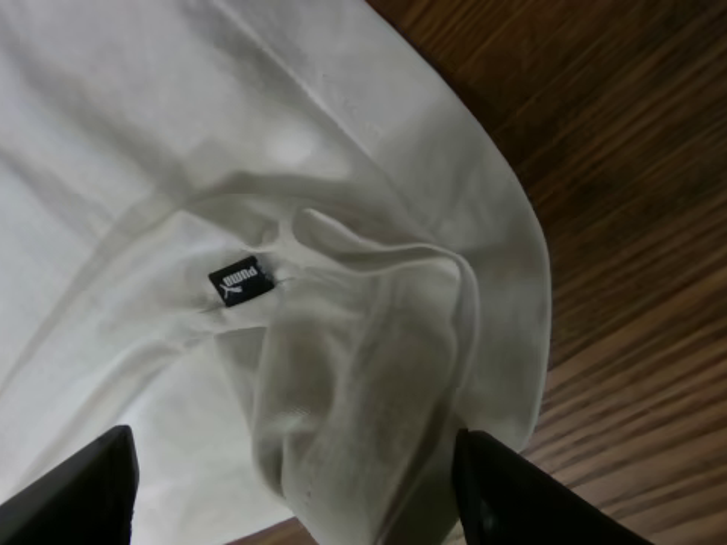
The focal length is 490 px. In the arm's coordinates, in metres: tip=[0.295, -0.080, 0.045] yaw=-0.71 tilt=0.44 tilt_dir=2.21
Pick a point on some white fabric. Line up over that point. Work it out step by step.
White fabric: at (87, 146)
Where the gripper would land: (376, 349)
Offset right in the picture ≈ -0.113 m
Offset up in the picture ≈ 0.049 m
Picture right, in the arm's axes = (cos(yaw), sin(yaw)) = (cos(-0.71), sin(-0.71)) = (0.758, -0.652)
Picture up, in the arm's axes = (-sin(yaw), cos(yaw)) = (0.652, 0.758)
Move = offset right * picture right + offset up * picture up = -0.113 * (0.758, -0.652) + 0.049 * (0.652, 0.758) = (-0.054, 0.111) m
Target = tip + move = (0.295, -0.080) + (-0.054, 0.111) = (0.241, 0.031) m
Distance to move = sqrt((-0.054)^2 + 0.111^2) = 0.123 m
Lined up before the move (within 0.02 m)? 0.123 >= 0.02, so no
